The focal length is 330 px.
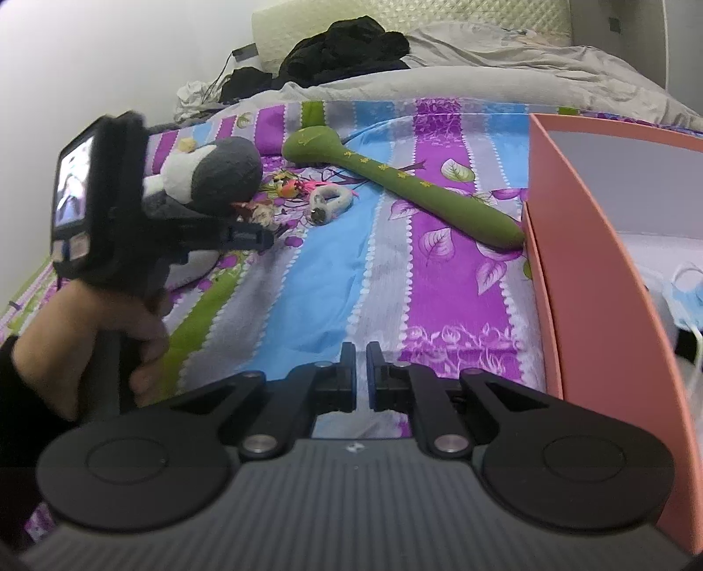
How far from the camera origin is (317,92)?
582mm

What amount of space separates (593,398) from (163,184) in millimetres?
485

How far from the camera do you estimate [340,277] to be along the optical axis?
0.288 m

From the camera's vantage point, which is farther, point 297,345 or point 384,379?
point 297,345

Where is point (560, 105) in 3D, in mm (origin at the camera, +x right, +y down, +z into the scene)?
(363, -295, 442)

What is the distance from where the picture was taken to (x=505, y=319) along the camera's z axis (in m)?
0.214

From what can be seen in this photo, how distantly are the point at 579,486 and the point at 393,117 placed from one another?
58.1cm

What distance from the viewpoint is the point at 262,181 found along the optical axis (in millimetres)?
462

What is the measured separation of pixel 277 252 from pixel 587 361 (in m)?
0.297

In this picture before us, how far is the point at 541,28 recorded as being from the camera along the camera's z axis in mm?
1185

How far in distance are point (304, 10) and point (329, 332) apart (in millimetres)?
1921

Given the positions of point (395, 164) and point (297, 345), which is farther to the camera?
point (395, 164)

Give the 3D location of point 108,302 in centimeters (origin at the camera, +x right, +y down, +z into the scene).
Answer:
(-13.9, 1.8, 14.4)

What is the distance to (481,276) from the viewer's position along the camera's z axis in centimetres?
25.7

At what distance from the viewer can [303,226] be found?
1.215ft

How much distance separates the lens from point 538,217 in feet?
0.724

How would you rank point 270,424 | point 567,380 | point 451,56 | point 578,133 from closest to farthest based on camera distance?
point 270,424
point 567,380
point 578,133
point 451,56

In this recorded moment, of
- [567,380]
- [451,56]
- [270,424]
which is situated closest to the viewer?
[270,424]

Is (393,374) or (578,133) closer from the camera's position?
(393,374)

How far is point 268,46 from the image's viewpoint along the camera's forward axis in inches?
61.07

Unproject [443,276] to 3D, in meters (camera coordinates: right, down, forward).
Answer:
(0.074, 0.004, 0.270)

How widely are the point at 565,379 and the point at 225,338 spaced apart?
0.821ft

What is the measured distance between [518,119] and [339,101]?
322 millimetres
